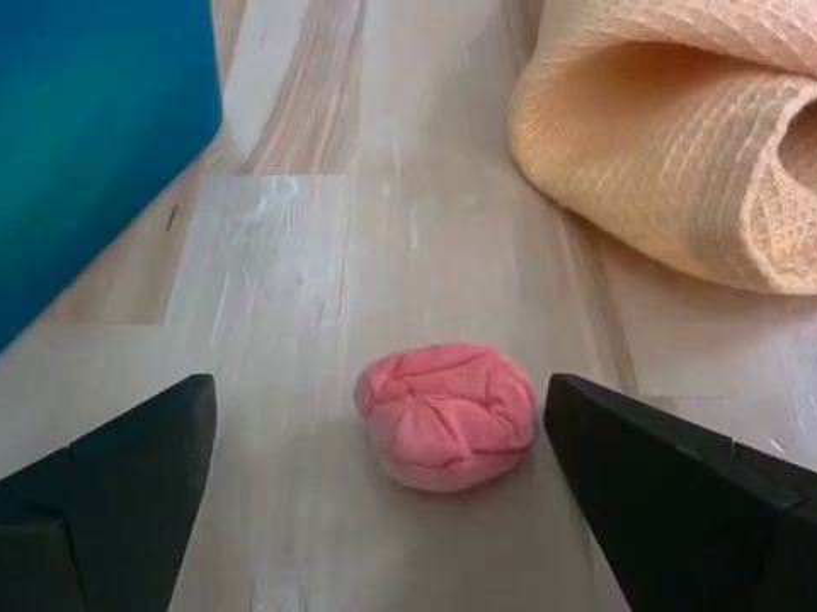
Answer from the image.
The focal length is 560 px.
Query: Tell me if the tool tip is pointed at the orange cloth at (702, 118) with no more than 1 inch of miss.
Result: No
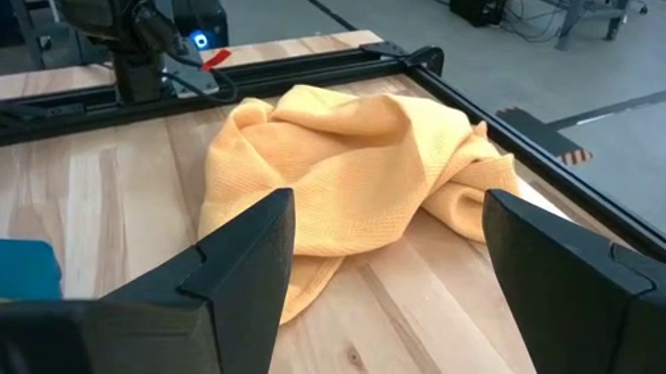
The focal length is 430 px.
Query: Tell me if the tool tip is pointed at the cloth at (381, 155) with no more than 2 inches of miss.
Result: No
